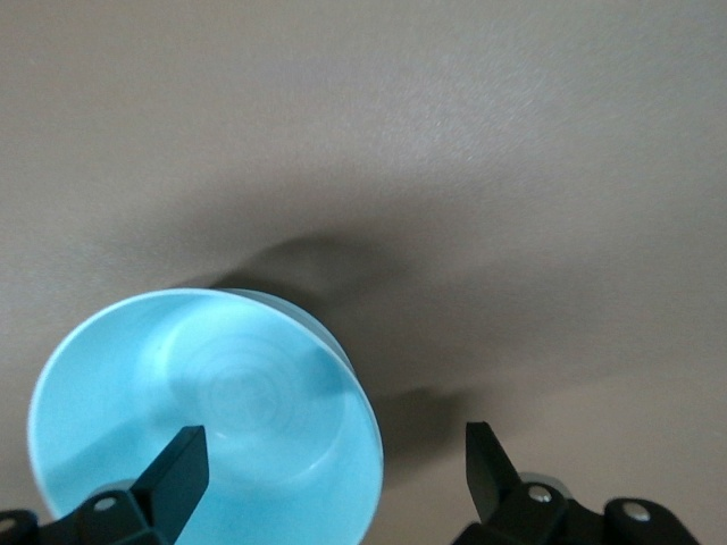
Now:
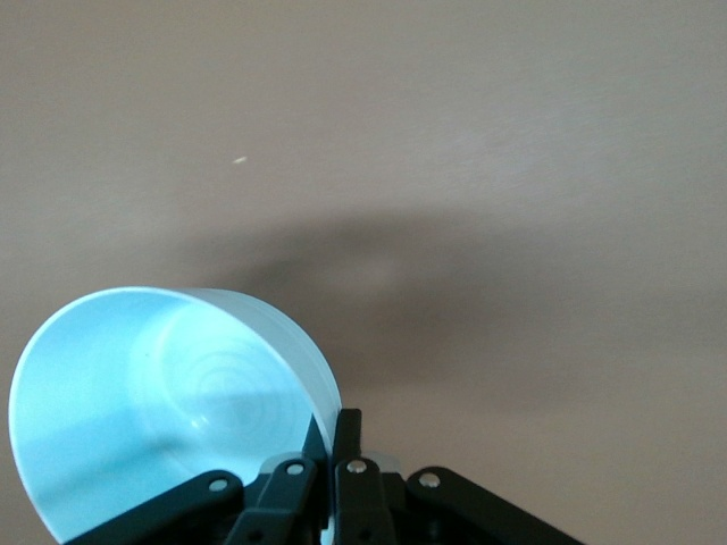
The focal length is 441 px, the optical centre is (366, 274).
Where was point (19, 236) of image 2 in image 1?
out of view
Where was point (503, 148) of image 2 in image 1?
[375, 133]
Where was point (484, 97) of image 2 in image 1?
[325, 57]
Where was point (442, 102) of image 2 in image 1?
[261, 80]
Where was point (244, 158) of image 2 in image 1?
out of view
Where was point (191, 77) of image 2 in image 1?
out of view
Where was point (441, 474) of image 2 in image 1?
on the gripper
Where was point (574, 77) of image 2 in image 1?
out of view
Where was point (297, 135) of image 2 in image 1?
[49, 181]
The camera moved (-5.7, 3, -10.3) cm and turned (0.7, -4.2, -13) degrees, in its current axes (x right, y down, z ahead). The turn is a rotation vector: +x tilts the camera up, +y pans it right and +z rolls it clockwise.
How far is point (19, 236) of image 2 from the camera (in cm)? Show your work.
Same point in image 1: out of view, so can't triangulate
Estimated depth ≈ 32.9 cm
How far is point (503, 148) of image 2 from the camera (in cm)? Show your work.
Same point in image 1: (375, 133)
Lens distortion: small
Without the rotation = (375, 133) rotated by (-0.7, 4.2, 13) degrees = (438, 147)
Shift in x = 438 − 503 = -65 px
Pixels from centre = 438 − 366 = 72 px
Depth = (focal length × move right − pixels from centre × move ahead) ÷ shift = (441 × (-5.7) − 72 × (-10.3)) ÷ (-65) = (-2513.7 − (-741.6)) ÷ (-65) = -1772.1 ÷ (-65) = 27.3 cm
